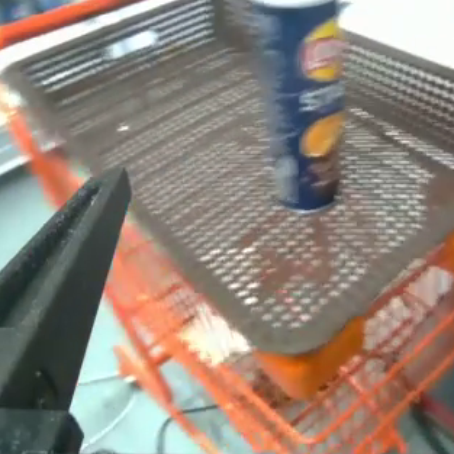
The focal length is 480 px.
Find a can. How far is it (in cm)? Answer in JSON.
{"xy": [299, 26], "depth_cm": 33.0}
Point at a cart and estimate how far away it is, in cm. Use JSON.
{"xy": [151, 109], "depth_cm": 61.1}
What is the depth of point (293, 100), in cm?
37.1
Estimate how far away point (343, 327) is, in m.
0.332
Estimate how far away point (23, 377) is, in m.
0.076
